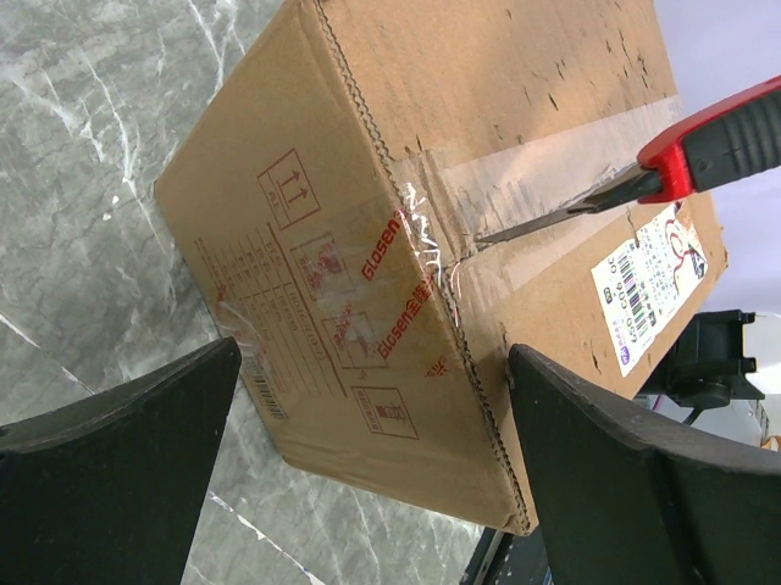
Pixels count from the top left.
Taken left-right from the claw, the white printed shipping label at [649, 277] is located 0.132 m to the right.
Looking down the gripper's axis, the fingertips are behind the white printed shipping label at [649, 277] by 0.074 m.
